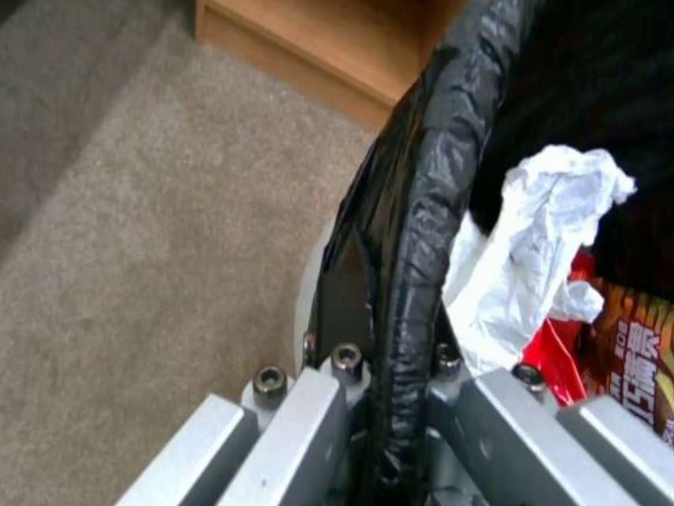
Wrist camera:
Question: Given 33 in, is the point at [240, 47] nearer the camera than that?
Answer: yep

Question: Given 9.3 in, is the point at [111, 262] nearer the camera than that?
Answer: nope

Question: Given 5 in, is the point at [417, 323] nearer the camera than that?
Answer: yep

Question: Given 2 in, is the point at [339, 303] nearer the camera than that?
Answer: nope

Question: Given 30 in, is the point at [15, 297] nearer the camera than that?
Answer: yep

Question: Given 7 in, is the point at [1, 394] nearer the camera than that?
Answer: nope

